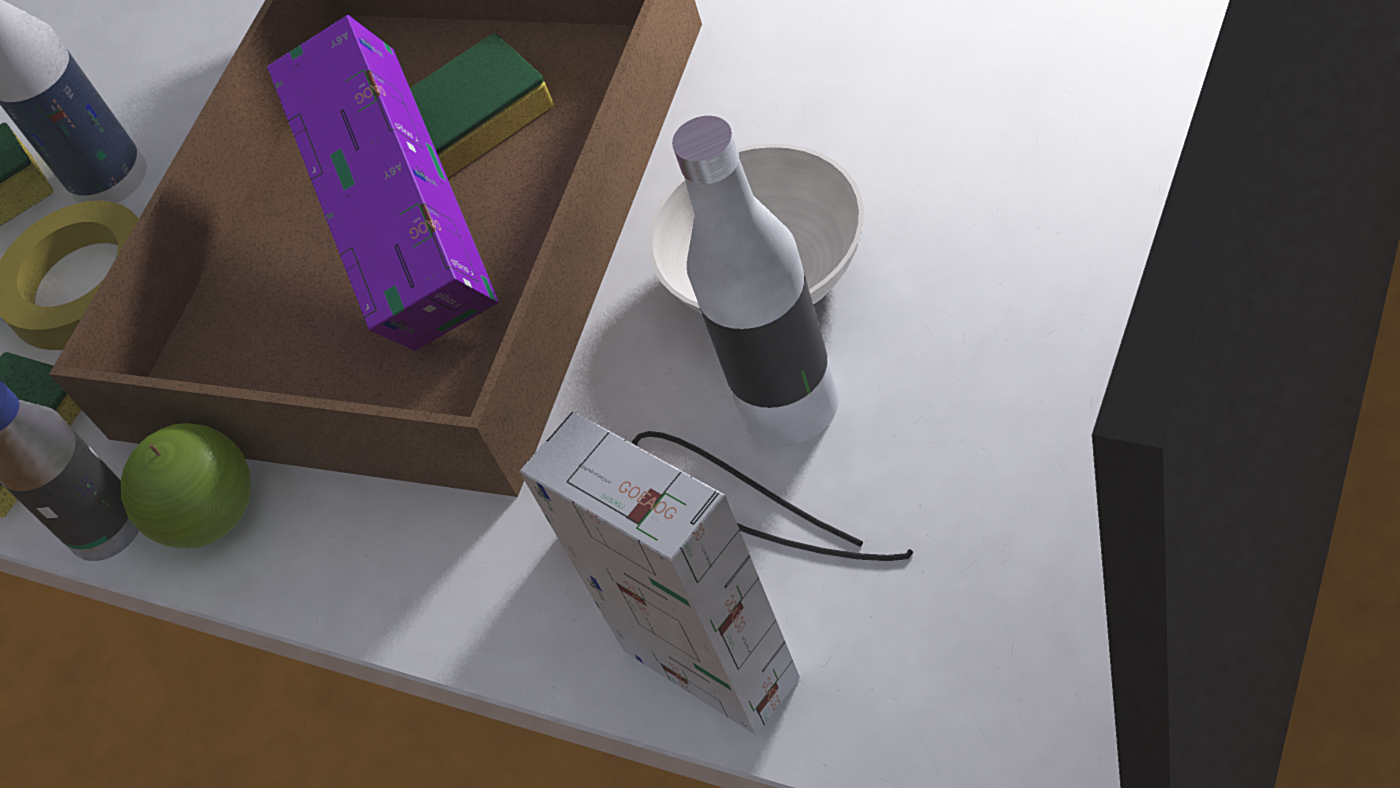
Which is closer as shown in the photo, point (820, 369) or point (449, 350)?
point (820, 369)

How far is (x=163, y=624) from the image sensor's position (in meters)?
1.883

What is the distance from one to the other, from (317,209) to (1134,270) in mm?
562

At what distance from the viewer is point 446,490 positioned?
104.5 centimetres

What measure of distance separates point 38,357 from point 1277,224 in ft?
2.851

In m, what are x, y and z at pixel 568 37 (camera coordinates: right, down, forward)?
(-0.096, -0.260, 1.252)

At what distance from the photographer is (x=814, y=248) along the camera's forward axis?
1.082 meters

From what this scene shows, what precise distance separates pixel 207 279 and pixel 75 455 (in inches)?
8.31

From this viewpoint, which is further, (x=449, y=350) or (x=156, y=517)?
(x=449, y=350)

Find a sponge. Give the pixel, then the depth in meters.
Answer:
(479, 101), 1.189 meters

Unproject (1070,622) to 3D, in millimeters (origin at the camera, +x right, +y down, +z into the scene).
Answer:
(194, 120, 902)

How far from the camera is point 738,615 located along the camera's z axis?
830mm

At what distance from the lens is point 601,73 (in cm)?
122.2

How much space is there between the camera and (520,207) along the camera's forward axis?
1.164m

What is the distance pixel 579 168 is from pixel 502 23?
25.8cm

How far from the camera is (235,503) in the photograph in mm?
1033

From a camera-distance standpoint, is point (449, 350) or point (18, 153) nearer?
point (449, 350)

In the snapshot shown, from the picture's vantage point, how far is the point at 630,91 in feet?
3.687
